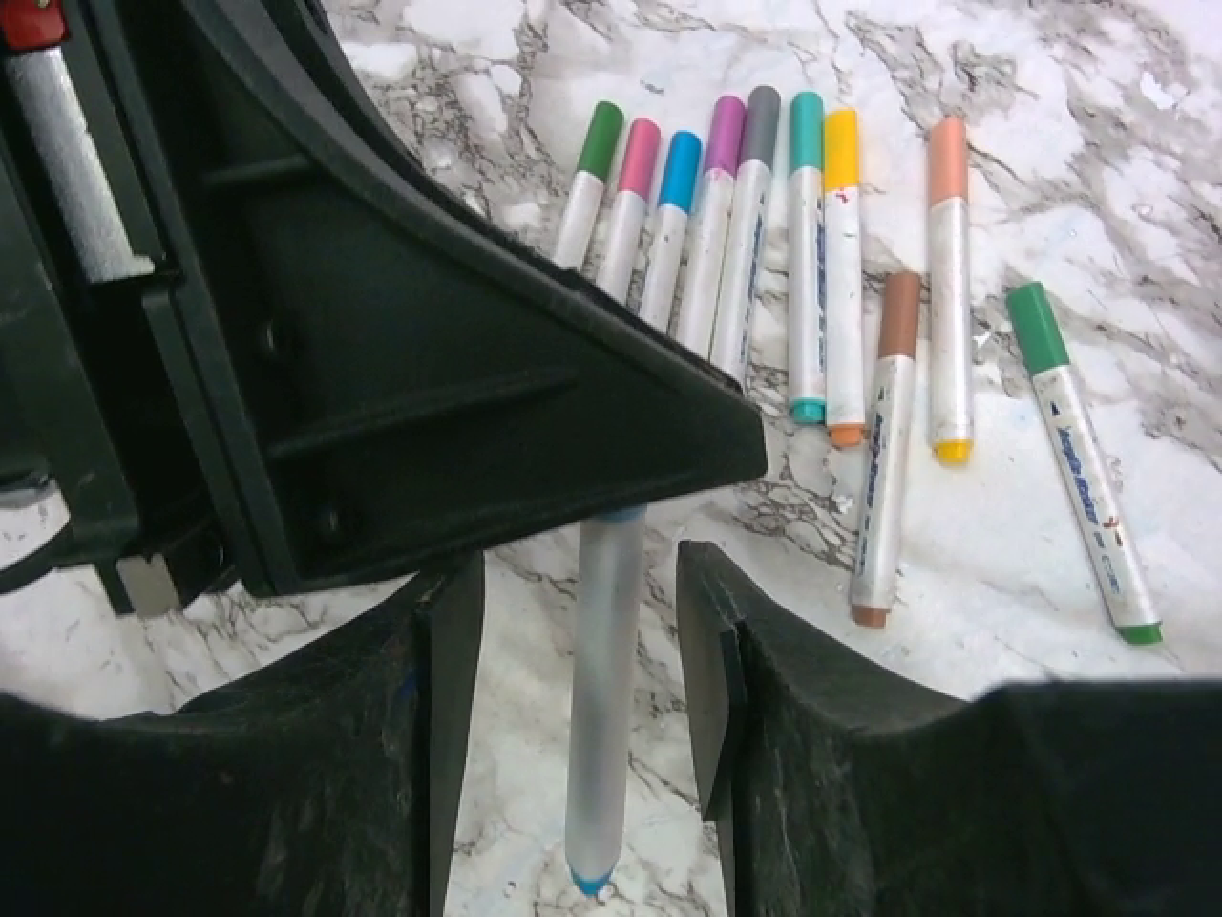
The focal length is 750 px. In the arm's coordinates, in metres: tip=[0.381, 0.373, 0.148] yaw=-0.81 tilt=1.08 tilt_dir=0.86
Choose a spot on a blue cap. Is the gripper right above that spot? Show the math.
Blue cap: at (676, 191)
Spot straight below the gripper: (580, 554)
Gap right in the image ≈ 0.012 m
Gap up in the image ≈ 0.140 m
Image right, in the arm's axes = (cos(yaw), sin(yaw)) = (cos(-0.81), sin(-0.81)) = (0.689, -0.724)
Image up, in the arm's axes = (-sin(yaw), cos(yaw)) = (0.724, 0.689)
Move = gap right · image right + gap up · image up = 0.012 · (0.689, -0.724) + 0.140 · (0.724, 0.689) = (0.110, 0.088) m
Goal = tip + move = (0.381, 0.373) + (0.110, 0.088) = (0.491, 0.461) m
Length of the move = √(0.110² + 0.088²) = 0.141 m
Lined up (within 0.02 m)? 0.141 ≥ 0.02, so no
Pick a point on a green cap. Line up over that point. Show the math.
Green cap: at (1033, 316)
Spot straight below the gripper: (580, 554)
Gap right in the image ≈ 0.130 m
Gap up in the image ≈ 0.083 m
Image right, in the arm's axes = (cos(yaw), sin(yaw)) = (cos(-0.81), sin(-0.81)) = (0.689, -0.724)
Image up, in the arm's axes = (-sin(yaw), cos(yaw)) = (0.724, 0.689)
Move = gap right · image right + gap up · image up = 0.130 · (0.689, -0.724) + 0.083 · (0.724, 0.689) = (0.150, -0.037) m
Goal = tip + move = (0.381, 0.373) + (0.150, -0.037) = (0.531, 0.336) m
Length of the move = √(0.150² + (-0.037)²) = 0.154 m
Lined up to begin with (within 0.02 m)? 0.154 ≥ 0.02, so no
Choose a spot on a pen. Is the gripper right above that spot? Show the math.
Pen: at (1062, 405)
Spot straight below the gripper: (580, 554)
Gap right in the image ≈ 0.137 m
Gap up in the image ≈ 0.052 m
Image right, in the arm's axes = (cos(yaw), sin(yaw)) = (cos(-0.81), sin(-0.81)) = (0.689, -0.724)
Image up, in the arm's axes = (-sin(yaw), cos(yaw)) = (0.724, 0.689)
Move = gap right · image right + gap up · image up = 0.137 · (0.689, -0.724) + 0.052 · (0.724, 0.689) = (0.132, -0.063) m
Goal = tip + move = (0.381, 0.373) + (0.132, -0.063) = (0.513, 0.310) m
Length of the move = √(0.132² + (-0.063)²) = 0.146 m
Lined up (within 0.02 m)? 0.146 ≥ 0.02, so no
